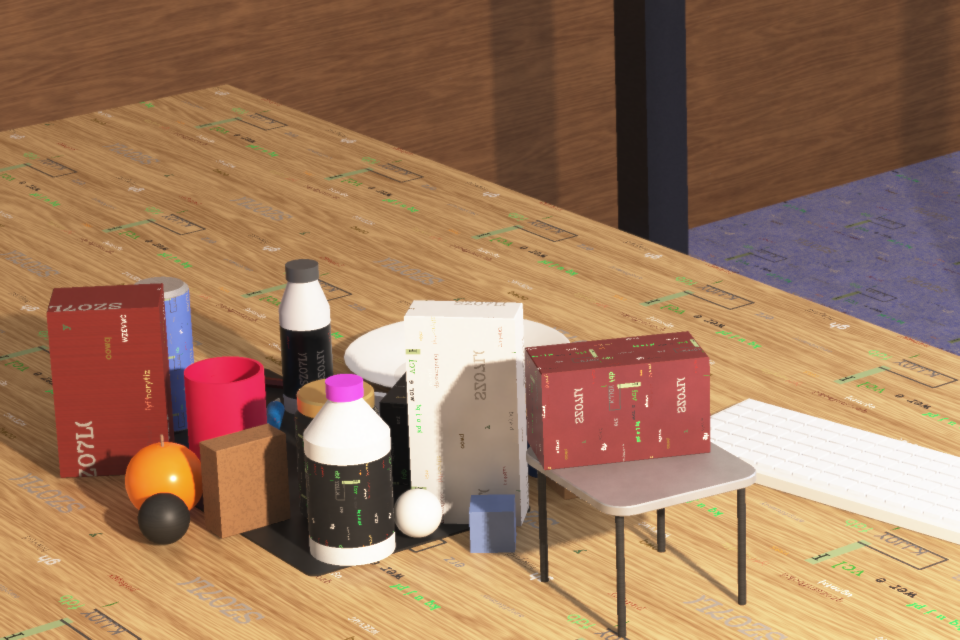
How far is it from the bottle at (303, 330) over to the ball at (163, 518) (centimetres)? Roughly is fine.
31 cm.
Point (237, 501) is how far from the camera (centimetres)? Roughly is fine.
255 cm.
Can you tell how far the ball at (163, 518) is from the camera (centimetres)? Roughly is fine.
253 cm.
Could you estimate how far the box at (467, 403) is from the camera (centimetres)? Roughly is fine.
253 cm.
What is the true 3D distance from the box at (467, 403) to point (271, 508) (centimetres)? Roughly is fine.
19 cm.
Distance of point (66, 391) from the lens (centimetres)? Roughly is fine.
266 cm.
